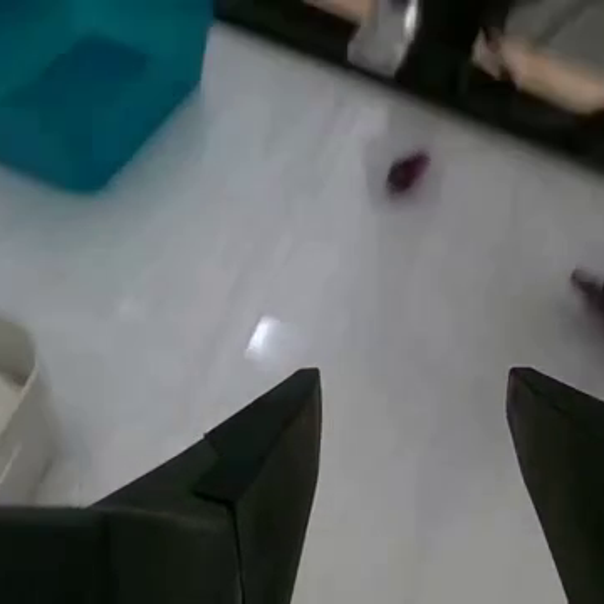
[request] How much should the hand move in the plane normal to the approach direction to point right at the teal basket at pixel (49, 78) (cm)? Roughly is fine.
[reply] left by 26 centimeters, up by 8 centimeters
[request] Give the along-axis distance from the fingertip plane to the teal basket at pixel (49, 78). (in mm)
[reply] roughly 358 millimeters
